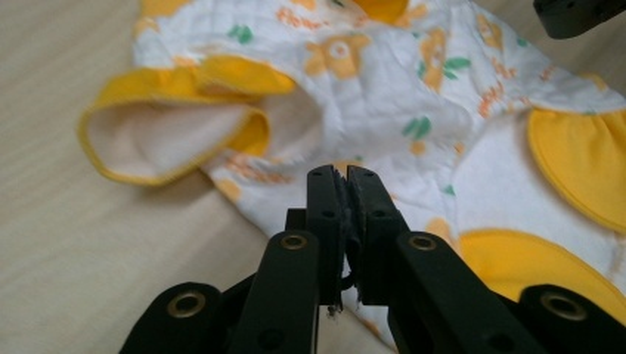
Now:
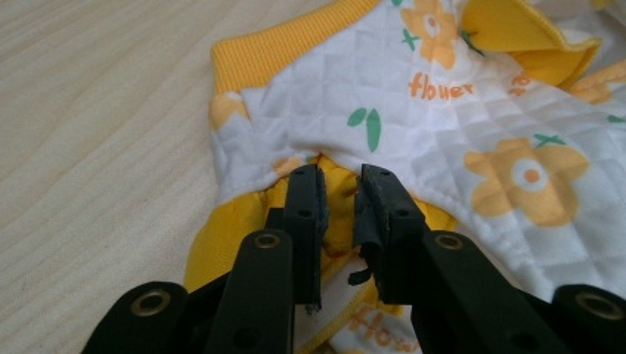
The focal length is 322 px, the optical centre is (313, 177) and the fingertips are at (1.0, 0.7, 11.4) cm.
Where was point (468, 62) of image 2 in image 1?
[327, 8]
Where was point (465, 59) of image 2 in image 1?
[324, 6]
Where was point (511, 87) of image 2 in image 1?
[355, 22]
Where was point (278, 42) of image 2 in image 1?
out of view
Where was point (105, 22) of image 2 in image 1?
out of view
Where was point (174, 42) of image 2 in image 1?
out of view
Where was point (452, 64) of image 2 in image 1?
[313, 7]
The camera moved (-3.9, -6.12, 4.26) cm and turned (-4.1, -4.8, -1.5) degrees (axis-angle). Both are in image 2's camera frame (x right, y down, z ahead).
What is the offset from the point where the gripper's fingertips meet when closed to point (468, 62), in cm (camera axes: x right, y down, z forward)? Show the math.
Match in image 1: (327, 8)
Lens distortion: small
Corrected for the turn = (327, 8) rotated by (4.1, 4.8, 1.5) degrees = (360, -23)
Parallax in x = 360 - 468 = -108 px
Pixels from centre = 360 - 313 = 47 px
Depth = (focal length * move right - pixels from centre * move ahead) / parallax = (322 * (-3.9) - 47 * 4.26) / (-108) = (-1255.8 - 200.22) / (-108) = -1456.02 / (-108) = 13.5 cm
Right of the camera = (x - centre x) * depth / focal length = (468 - 313) * 13.5 / 322 = 6.5 cm
Down from the camera = (y - centre y) * depth / focal length = (62 - 177) * 13.5 / 322 = -4.8 cm
Offset = (right, down, depth) - fingertips = (6.5, -4.8, 13.5) - (1.0, 0.7, 11.4) = (5.5, -5.5, 2.1) cm
Would closing now pinch that exact spot? no
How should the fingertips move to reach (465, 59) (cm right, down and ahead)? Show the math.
Match in image 1: (324, 6)
Lens distortion: small
Corrected for the turn = (324, 6) rotated by (4.1, 4.8, 1.5) degrees = (357, -25)
Parallax in x = 357 - 465 = -108 px
Pixels from centre = 357 - 313 = 44 px
Depth = (focal length * move right - pixels from centre * move ahead) / parallax = (322 * (-3.9) - 44 * 4.26) / (-108) = (-1255.8 - 187.44) / (-108) = -1443.24 / (-108) = 13.4 cm
Right of the camera = (x - centre x) * depth / focal length = (465 - 313) * 13.4 / 322 = 6.3 cm
Down from the camera = (y - centre y) * depth / focal length = (59 - 177) * 13.4 / 322 = -4.9 cm
Offset = (right, down, depth) - fingertips = (6.3, -4.9, 13.4) - (1.0, 0.7, 11.4) = (5.3, -5.6, 2.0) cm
Would closing now pinch that exact spot? no
